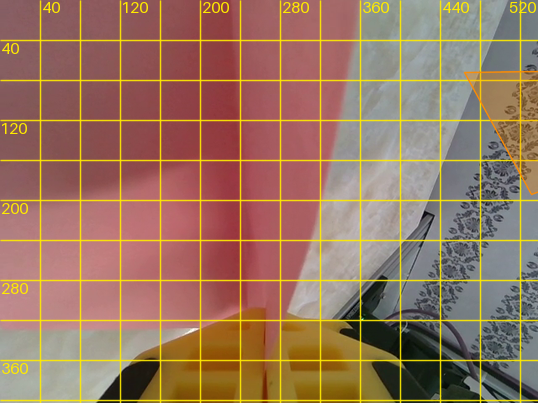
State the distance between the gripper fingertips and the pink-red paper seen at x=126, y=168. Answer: 6.9 centimetres
